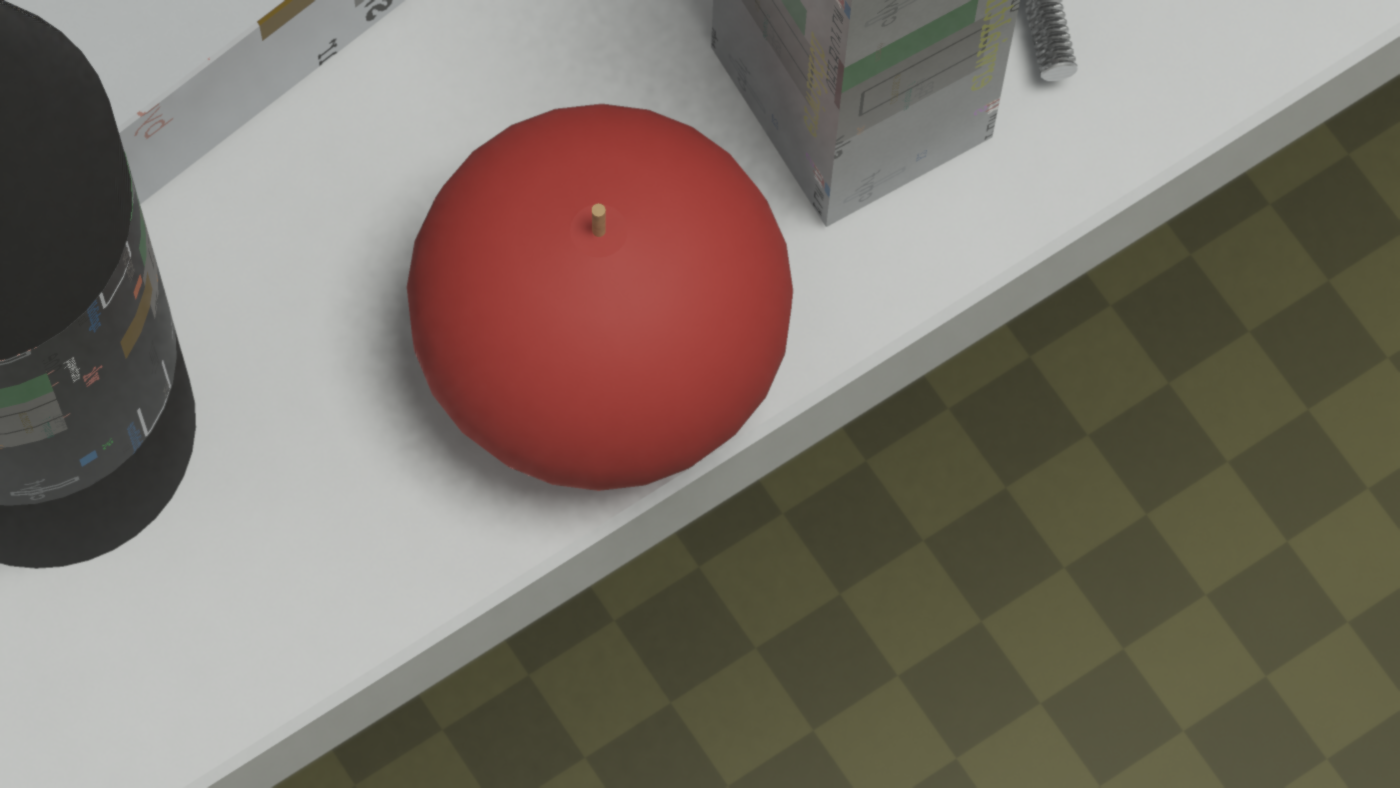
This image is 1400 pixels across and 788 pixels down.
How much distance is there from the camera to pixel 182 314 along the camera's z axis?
856mm

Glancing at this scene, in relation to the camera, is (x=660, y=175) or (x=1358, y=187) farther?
(x=1358, y=187)

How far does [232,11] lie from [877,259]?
139mm

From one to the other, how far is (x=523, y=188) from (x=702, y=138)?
4.0cm

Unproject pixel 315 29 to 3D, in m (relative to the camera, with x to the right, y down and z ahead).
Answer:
(-0.078, -0.074, 0.858)

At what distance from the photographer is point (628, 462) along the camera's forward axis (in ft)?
2.64

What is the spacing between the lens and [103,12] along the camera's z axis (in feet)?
2.74

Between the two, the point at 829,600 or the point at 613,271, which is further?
the point at 829,600

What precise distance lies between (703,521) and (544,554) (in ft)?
2.12

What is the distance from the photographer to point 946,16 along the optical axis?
795 mm

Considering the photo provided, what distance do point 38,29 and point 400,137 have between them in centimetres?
17.1

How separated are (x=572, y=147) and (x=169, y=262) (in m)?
0.10

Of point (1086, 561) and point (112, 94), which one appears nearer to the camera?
point (112, 94)

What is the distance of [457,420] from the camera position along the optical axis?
2.668 feet

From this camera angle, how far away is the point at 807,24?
798mm

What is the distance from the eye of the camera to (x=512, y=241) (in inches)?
31.15

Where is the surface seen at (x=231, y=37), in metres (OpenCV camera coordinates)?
(-0.092, -0.070, 0.835)

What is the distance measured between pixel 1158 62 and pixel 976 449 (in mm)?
622

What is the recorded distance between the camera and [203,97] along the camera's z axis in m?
0.84

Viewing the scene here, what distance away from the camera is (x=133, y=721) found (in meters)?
0.83

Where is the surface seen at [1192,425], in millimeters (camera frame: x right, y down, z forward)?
(174, 11, 1499)
